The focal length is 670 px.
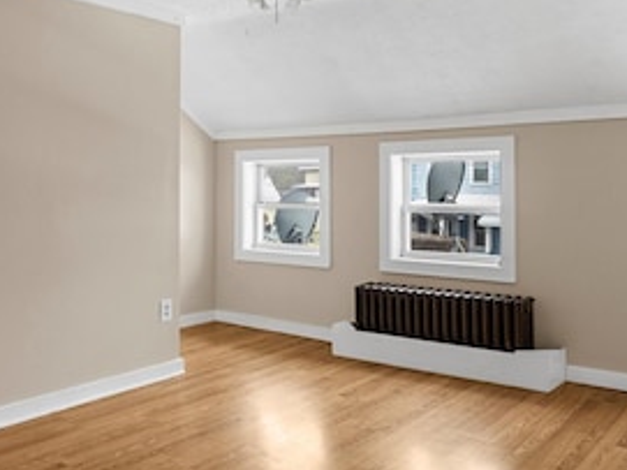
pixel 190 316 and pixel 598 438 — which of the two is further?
pixel 190 316

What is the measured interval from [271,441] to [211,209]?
11.4ft

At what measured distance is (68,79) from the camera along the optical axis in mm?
3739

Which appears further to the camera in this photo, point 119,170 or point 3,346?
point 119,170

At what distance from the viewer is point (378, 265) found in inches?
222

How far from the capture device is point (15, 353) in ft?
11.6

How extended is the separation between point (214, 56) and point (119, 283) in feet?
6.77

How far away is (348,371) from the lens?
192 inches

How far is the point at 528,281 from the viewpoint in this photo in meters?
4.96

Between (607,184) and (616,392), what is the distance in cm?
134

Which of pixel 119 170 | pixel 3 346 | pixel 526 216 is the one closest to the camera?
pixel 3 346

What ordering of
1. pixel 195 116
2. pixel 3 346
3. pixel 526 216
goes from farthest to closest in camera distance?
pixel 195 116 → pixel 526 216 → pixel 3 346

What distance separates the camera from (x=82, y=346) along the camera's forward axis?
12.8 feet

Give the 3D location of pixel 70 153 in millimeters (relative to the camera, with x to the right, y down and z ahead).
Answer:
(-1423, -470, 3782)

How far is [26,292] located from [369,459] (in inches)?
78.7

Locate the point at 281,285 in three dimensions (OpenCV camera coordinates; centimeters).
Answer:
(-32, 46, 616)

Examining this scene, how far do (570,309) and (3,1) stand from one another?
4036 mm

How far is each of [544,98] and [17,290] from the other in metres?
3.57

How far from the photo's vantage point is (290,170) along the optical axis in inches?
252

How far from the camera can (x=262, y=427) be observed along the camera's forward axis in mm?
3645

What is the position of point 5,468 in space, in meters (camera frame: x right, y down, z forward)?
(-1.40, 1.06, 2.95)

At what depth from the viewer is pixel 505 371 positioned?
4.59 m

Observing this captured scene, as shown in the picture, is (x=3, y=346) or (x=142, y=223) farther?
(x=142, y=223)
